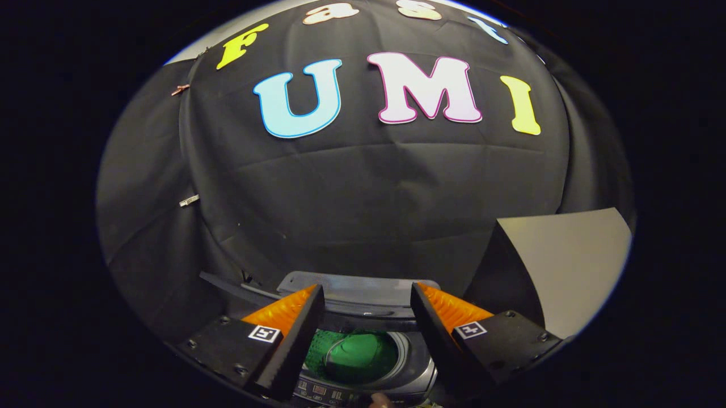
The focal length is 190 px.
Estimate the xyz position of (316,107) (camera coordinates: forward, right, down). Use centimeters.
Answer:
(47.1, -15.7, -36.7)

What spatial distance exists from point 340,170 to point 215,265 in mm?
812

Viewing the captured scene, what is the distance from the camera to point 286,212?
2.097 ft

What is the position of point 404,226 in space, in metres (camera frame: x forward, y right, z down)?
(0.647, 0.130, 0.059)

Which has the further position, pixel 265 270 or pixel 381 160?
pixel 265 270

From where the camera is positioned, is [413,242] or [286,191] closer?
[286,191]

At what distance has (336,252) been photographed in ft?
2.340

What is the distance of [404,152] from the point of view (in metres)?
0.530

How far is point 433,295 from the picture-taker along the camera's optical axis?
120mm

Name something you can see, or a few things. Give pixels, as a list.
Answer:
- green cloth [354, 354]
- pale board [567, 260]
- small grey top-loading washing machine [417, 362]
- control panel [323, 391]

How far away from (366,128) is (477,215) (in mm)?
524

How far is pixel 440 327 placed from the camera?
3.07 inches

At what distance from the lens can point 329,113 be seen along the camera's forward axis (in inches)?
18.88

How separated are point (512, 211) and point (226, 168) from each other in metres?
1.167

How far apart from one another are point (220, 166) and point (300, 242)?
1.649 feet

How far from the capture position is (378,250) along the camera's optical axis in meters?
0.699

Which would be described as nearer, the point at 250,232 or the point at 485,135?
the point at 485,135

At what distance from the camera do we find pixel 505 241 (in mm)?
156
